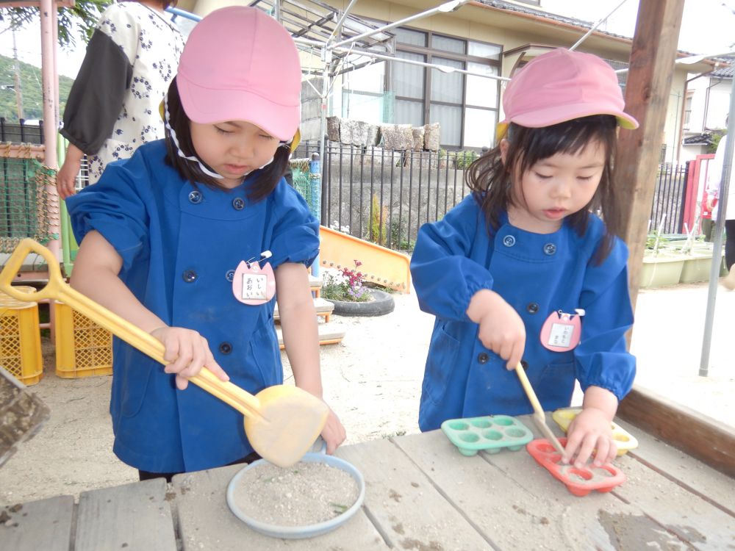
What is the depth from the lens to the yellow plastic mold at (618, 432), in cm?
108.9
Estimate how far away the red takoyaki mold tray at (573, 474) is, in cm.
93.2
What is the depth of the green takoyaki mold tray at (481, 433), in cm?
103.9
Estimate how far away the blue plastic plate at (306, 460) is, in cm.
74.1
